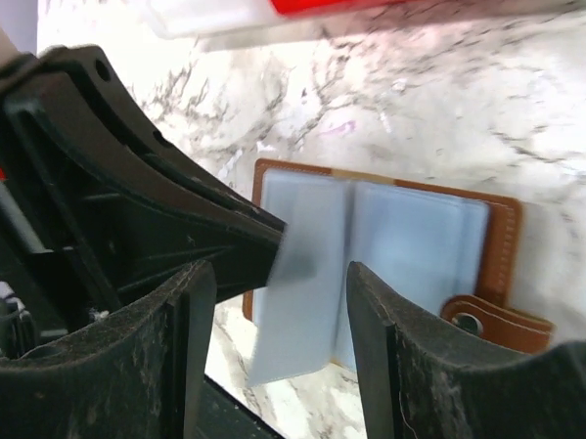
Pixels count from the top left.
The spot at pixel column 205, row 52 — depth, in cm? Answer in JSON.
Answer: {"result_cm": 30.3}
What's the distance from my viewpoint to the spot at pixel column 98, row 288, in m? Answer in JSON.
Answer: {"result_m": 0.156}
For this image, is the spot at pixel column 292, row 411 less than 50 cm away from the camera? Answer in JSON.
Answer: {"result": true}
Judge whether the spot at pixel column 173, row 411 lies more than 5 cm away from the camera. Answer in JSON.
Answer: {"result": true}
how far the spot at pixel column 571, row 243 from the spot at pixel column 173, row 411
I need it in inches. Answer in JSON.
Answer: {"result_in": 5.7}
